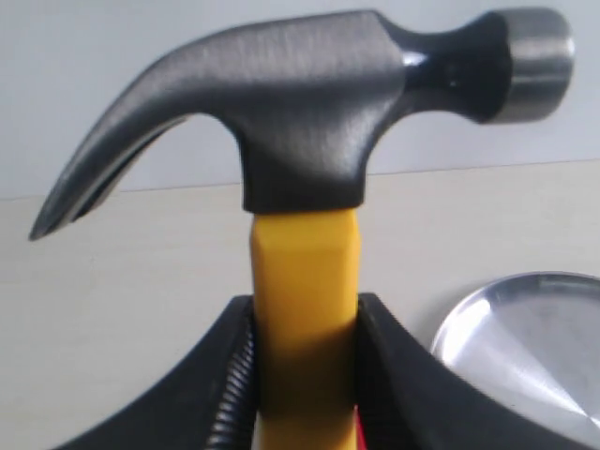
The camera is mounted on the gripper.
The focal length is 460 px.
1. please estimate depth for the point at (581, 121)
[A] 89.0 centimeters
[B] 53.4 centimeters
B
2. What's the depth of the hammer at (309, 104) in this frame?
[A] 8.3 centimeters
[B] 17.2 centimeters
A
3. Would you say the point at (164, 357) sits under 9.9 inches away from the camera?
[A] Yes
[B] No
B
